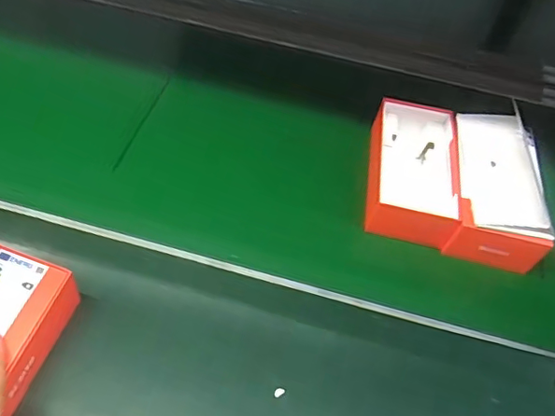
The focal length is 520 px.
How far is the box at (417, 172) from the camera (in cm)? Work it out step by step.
Endpoints: (419, 104), (410, 242)
True size ≈ 16.3 cm
Size in pixels = √((419 − 410)² + (242 − 104)²) = 138 px
Distance from the camera = focal length × true size / size in pixels = 520 × 16.3 / 138 = 61.4 cm
